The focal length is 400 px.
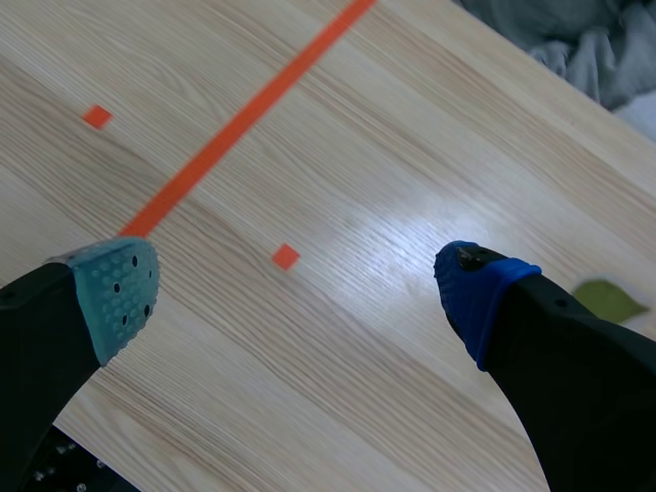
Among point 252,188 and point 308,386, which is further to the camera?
point 252,188

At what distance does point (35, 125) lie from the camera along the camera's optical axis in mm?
360

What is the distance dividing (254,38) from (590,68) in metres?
0.48

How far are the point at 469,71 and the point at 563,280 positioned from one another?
0.27 meters

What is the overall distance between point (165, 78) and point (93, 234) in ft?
0.56

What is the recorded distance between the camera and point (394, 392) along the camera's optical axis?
0.35m

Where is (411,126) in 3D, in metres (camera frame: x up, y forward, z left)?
(0.129, 0.439, -0.084)

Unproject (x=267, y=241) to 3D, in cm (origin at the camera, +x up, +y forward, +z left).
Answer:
(0.2, 37.0, 6.2)

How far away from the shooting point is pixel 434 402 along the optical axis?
0.35m

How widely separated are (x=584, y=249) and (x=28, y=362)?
0.49 meters

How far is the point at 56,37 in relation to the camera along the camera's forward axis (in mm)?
390

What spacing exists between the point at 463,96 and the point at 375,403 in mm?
352

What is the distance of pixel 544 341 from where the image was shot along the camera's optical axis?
80mm

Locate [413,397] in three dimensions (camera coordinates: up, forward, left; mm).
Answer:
(-136, 353, -70)

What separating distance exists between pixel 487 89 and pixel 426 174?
0.15 m

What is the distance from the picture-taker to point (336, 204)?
1.294 feet

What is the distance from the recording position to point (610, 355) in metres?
0.07

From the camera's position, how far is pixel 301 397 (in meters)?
0.34

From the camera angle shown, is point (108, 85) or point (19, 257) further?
point (108, 85)

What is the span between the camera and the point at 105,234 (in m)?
0.34

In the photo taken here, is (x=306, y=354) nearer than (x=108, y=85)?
Yes

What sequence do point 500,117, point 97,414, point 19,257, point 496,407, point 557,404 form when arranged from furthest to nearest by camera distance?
point 500,117, point 496,407, point 19,257, point 97,414, point 557,404

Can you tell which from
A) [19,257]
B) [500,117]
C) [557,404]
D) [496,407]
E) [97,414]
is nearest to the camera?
[557,404]
